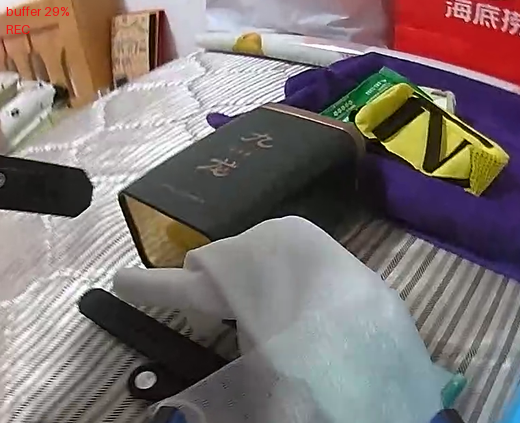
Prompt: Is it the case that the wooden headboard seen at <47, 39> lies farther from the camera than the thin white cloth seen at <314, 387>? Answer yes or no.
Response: yes

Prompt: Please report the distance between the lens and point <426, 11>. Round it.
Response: 17 in

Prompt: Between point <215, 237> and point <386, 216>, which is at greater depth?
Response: point <386, 216>

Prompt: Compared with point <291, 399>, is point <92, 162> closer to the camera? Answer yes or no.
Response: no

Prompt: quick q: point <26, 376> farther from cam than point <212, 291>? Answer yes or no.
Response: yes

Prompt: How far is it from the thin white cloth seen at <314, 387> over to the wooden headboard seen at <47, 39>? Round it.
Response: 48 in

